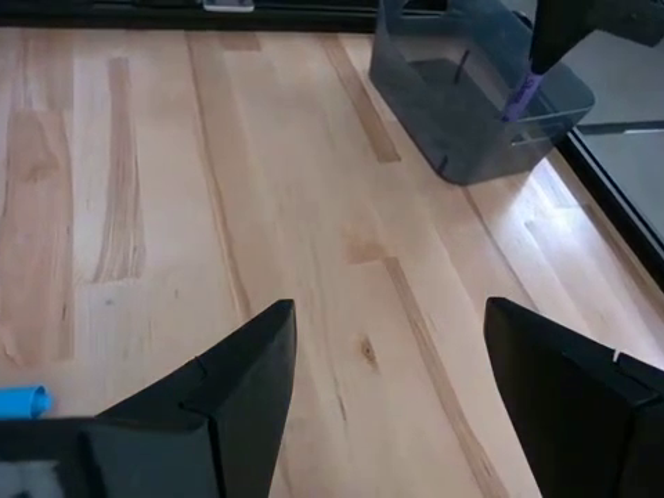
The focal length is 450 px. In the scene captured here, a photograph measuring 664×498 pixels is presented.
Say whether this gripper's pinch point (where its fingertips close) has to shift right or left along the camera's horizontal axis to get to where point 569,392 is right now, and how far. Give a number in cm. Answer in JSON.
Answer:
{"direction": "right", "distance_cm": 2.2}

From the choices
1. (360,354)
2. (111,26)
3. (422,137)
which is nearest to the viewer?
(360,354)

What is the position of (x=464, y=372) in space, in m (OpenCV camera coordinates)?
(0.090, 0.084, 0.302)

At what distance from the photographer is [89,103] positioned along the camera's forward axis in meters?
0.38

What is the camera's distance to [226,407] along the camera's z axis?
0.06 m

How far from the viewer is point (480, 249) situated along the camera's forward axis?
1.199 ft

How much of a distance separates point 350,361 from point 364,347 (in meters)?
0.01

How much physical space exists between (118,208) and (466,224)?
27.2 centimetres

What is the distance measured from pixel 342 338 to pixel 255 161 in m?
0.17

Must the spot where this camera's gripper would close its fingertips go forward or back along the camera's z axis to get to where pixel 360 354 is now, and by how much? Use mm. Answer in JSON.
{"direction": "forward", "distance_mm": 188}

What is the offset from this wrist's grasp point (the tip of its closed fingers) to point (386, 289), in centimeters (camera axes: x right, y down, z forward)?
(2.3, 1.2, 22.1)

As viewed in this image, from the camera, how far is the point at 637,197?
174.3 centimetres

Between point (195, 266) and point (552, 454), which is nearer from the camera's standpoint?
point (552, 454)

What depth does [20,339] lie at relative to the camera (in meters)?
0.27

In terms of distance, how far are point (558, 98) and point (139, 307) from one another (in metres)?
0.40

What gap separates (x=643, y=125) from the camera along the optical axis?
206.3 cm

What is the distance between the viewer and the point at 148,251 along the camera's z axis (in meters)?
0.32

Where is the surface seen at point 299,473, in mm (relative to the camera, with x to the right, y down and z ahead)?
(-18, 125, 251)

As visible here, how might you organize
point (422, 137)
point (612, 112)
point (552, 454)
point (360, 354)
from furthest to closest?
point (612, 112) > point (422, 137) > point (360, 354) > point (552, 454)

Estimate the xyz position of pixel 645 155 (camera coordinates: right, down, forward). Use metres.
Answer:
(1.407, -0.420, 1.923)

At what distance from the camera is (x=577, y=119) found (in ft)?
1.23

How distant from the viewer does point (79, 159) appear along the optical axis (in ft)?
1.14

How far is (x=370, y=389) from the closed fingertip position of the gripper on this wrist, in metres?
0.19

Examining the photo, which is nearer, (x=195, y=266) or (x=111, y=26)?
(x=195, y=266)

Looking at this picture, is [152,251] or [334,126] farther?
[334,126]

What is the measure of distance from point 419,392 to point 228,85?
32.1 cm

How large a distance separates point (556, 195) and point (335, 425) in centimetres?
30.5
